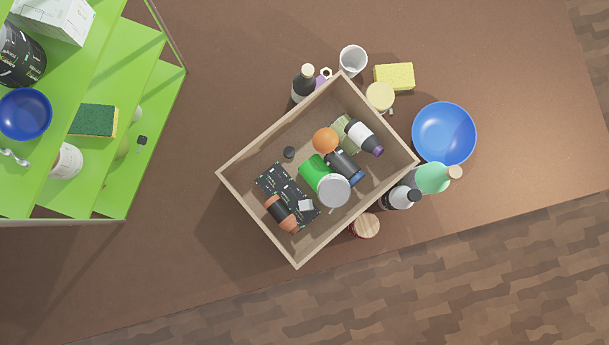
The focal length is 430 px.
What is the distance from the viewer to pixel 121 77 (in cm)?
94.1

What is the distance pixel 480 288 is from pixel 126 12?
172.5 centimetres

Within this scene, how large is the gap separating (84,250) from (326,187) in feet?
2.16

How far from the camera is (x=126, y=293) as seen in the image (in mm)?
1122

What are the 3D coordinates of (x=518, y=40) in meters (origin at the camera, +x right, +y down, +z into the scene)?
(0.647, -0.398, 1.289)

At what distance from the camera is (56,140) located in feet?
2.27

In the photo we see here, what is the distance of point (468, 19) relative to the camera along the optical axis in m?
1.28

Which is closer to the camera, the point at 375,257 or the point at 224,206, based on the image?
the point at 224,206

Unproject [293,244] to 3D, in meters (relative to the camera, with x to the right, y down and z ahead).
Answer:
(-0.030, 0.195, 1.167)

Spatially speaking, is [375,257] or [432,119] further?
[375,257]

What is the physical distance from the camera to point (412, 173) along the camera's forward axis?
42.88 inches

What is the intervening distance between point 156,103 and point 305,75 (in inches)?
17.68

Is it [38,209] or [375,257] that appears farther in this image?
[375,257]

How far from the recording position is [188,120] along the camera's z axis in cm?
118.5

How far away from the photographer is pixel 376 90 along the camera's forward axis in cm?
108.3

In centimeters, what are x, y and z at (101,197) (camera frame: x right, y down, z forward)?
(-53.8, 6.6, 113.2)

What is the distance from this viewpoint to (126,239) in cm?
113.7

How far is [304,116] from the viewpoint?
1209 mm

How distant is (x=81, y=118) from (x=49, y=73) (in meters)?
0.21

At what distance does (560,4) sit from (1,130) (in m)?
1.49

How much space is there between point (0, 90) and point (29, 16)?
0.14 meters
